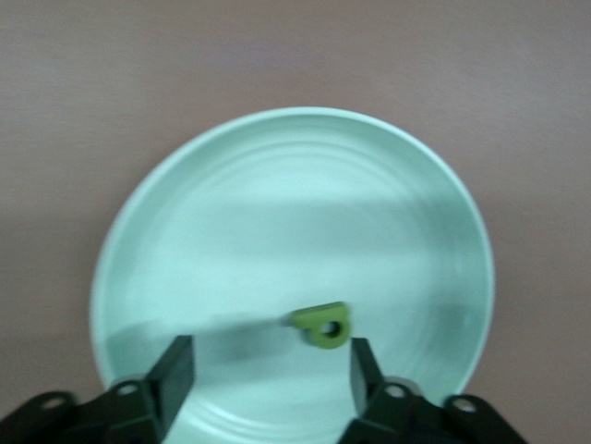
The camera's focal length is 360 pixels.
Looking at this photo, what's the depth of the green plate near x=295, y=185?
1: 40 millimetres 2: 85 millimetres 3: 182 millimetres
3: 182 millimetres

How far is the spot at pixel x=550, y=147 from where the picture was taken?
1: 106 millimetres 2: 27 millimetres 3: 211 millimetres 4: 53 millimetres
3: 211 millimetres

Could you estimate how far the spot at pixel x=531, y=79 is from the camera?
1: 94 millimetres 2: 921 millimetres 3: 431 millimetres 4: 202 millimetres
4: 202 millimetres

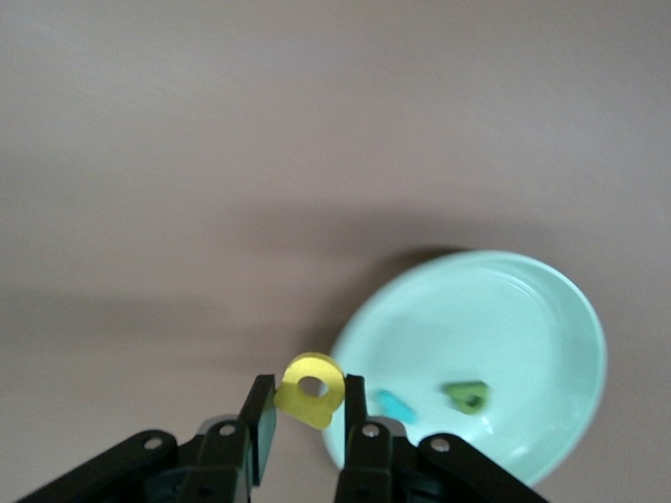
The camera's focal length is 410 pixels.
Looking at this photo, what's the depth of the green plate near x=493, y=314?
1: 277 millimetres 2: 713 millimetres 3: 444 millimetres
1: 277 millimetres

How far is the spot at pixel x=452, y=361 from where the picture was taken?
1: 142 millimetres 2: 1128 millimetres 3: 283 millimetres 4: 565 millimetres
3: 283 millimetres

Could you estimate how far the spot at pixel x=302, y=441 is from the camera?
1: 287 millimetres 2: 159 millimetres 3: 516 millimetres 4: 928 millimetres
1: 287 millimetres

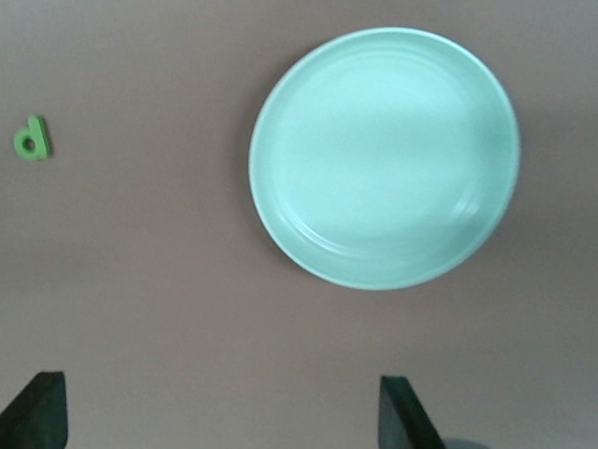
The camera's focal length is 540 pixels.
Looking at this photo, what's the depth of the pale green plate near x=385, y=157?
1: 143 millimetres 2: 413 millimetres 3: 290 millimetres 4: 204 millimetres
2: 413 millimetres

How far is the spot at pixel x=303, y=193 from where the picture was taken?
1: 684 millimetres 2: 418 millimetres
2: 418 millimetres

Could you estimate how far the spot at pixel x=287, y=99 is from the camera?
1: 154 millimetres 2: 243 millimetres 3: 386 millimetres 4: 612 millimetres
3: 386 millimetres

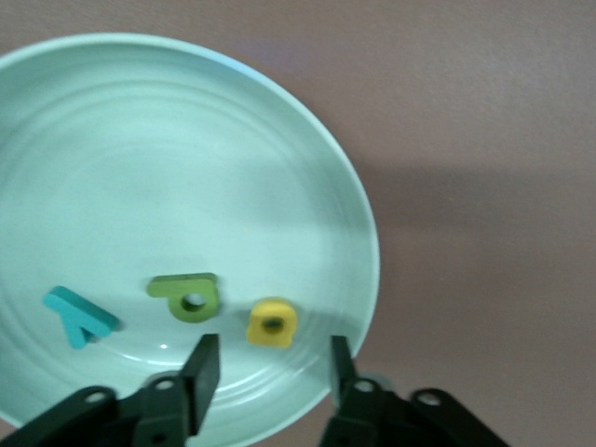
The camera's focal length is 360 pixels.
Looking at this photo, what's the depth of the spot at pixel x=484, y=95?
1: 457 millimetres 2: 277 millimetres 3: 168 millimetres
3: 168 millimetres

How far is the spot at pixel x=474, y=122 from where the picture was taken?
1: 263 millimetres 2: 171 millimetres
2: 171 millimetres

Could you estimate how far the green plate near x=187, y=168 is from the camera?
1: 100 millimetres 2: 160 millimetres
2: 160 millimetres

